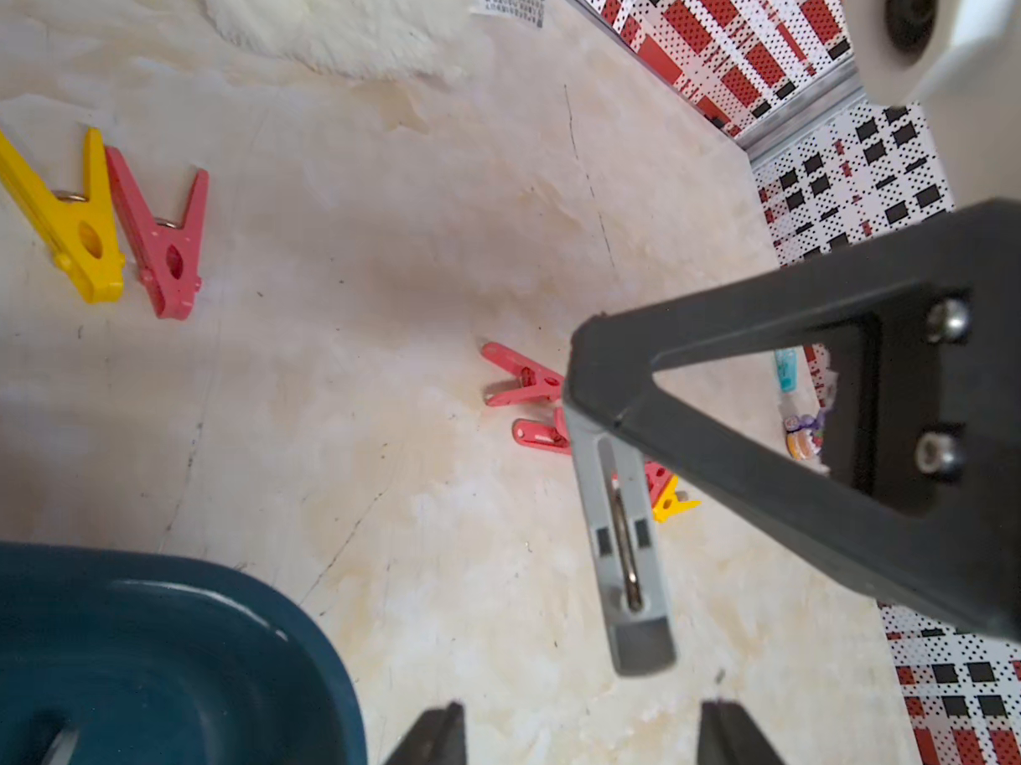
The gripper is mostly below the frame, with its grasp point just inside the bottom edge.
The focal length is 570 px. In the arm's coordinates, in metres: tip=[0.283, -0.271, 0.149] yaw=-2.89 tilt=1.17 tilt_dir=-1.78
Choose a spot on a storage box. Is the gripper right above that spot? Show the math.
Storage box: at (115, 658)
Going straight down, the gripper lands at: (373, 738)
Gap right in the picture ≈ -0.048 m
Gap up in the picture ≈ 0.018 m
Picture right, in the arm's axes = (cos(yaw), sin(yaw)) = (cos(-2.89), sin(-2.89)) = (-0.969, -0.249)
Picture up, in the arm's axes = (-sin(yaw), cos(yaw)) = (0.249, -0.969)
Move = gap right × picture right + gap up × picture up = -0.048 × (-0.969, -0.249) + 0.018 × (0.249, -0.969) = (0.051, -0.005) m
Goal = tip + move = (0.283, -0.271) + (0.051, -0.005) = (0.334, -0.276) m
Distance to move = √(0.051² + (-0.005)²) = 0.051 m
Lined up (within 0.02 m)? 0.051 ≥ 0.02, so no
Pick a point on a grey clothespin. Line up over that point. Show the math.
Grey clothespin: at (624, 545)
Going straight down, the gripper lands at: (373, 738)
Gap right in the picture ≈ -0.001 m
Gap up in the picture ≈ 0.027 m
Picture right, in the arm's axes = (cos(yaw), sin(yaw)) = (cos(-2.89), sin(-2.89)) = (-0.969, -0.249)
Picture up, in the arm's axes = (-sin(yaw), cos(yaw)) = (0.249, -0.969)
Move = gap right × picture right + gap up × picture up = -0.001 × (-0.969, -0.249) + 0.027 × (0.249, -0.969) = (0.008, -0.026) m
Goal = tip + move = (0.283, -0.271) + (0.008, -0.026) = (0.291, -0.297) m
Distance to move = √(0.008² + (-0.026)²) = 0.027 m
Lined up to begin with (within 0.02 m)? 0.027 ≥ 0.02, so no
